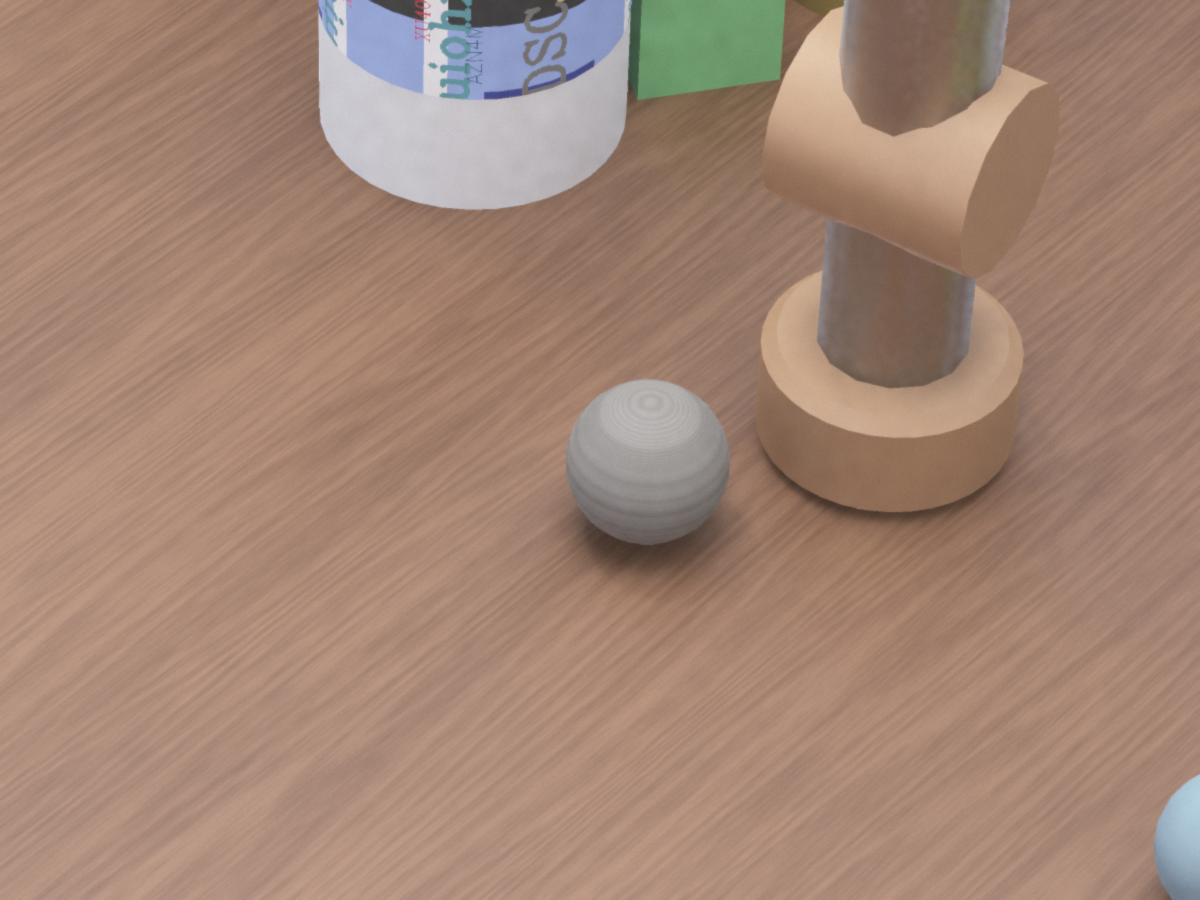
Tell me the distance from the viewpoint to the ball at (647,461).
1.3 m
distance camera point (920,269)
1.3 m
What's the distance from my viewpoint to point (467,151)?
1.4 m
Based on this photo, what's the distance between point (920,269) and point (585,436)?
0.1 m
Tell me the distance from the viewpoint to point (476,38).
1.4 m
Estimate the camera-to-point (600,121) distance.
1.4 m
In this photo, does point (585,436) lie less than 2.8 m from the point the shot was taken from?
yes
